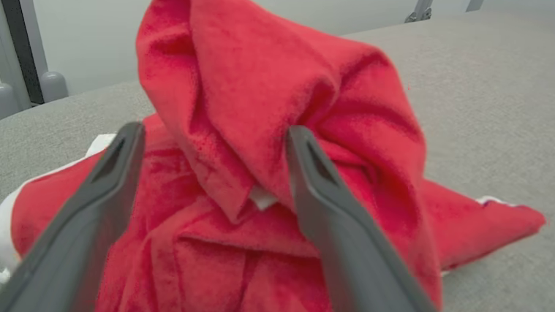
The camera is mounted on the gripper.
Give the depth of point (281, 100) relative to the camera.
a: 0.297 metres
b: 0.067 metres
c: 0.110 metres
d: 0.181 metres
c
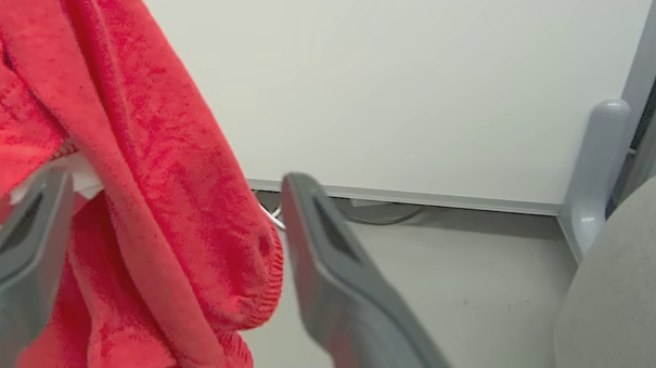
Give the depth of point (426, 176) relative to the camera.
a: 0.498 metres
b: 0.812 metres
b
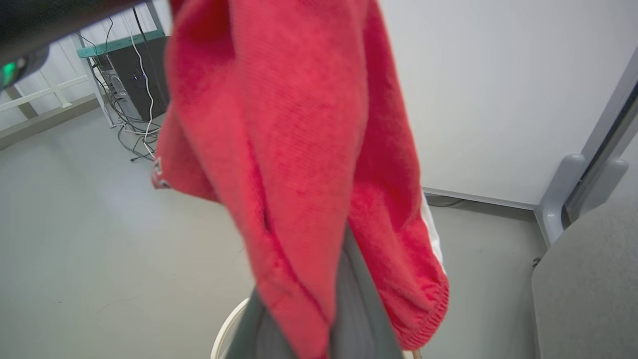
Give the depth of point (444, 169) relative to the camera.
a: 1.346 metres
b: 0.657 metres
b
